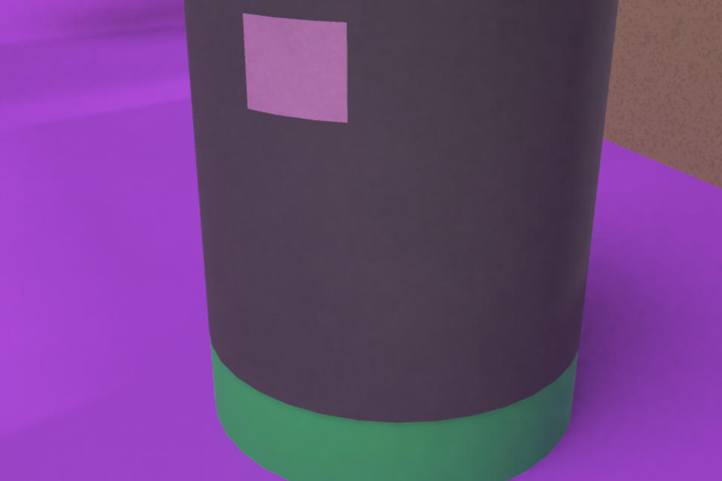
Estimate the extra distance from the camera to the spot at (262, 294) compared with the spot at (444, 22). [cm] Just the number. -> 2.3
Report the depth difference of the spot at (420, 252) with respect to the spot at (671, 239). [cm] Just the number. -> -11.3
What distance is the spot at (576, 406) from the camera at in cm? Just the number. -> 16.5
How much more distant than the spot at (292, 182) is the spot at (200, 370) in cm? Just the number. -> 5.3
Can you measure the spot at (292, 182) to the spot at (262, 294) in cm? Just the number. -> 2.0
